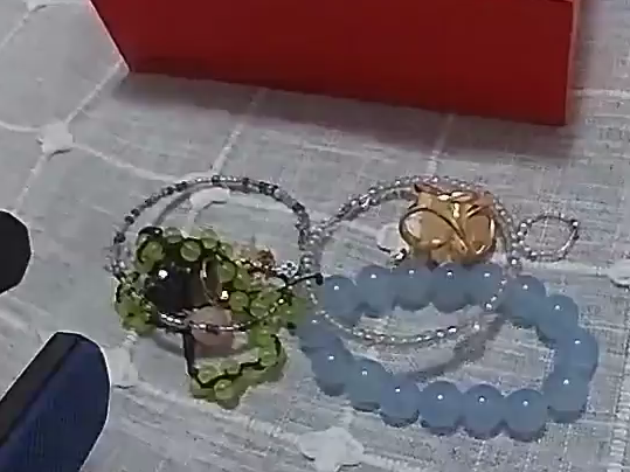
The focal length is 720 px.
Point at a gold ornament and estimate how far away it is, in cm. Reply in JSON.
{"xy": [450, 227], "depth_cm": 21.3}
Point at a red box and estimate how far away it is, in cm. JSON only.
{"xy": [345, 32], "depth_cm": 23.0}
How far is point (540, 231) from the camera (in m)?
0.212
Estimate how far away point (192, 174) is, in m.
0.240
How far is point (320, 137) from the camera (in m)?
0.245
